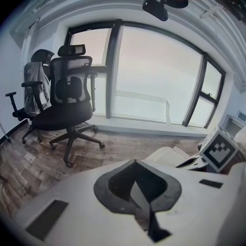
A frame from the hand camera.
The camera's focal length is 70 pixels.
[request] farther from camera: the spot at pixel [153, 77] or the spot at pixel [88, 157]?
A: the spot at pixel [153, 77]
B: the spot at pixel [88, 157]
[reply] A: the spot at pixel [153, 77]
[request] farther from camera: the spot at pixel [104, 154] or the spot at pixel [124, 128]?
A: the spot at pixel [104, 154]
B: the spot at pixel [124, 128]
[reply] B: the spot at pixel [124, 128]
[request] farther from camera: the spot at pixel [151, 104] or the spot at pixel [142, 139]?
A: the spot at pixel [142, 139]
B: the spot at pixel [151, 104]
[reply] B: the spot at pixel [151, 104]
[request] What's the camera depth reading for the spot at pixel [117, 151]?
A: 0.434 meters
B: 1.476 meters
C: 2.723 meters
D: 0.800 meters
[reply] D: 0.800 meters
[request] Let me check the distance from the spot at pixel [117, 151] to the spot at pixel [88, 157].
A: 0.312 meters
B: 0.658 meters
C: 0.453 meters
[reply] A: 0.312 meters
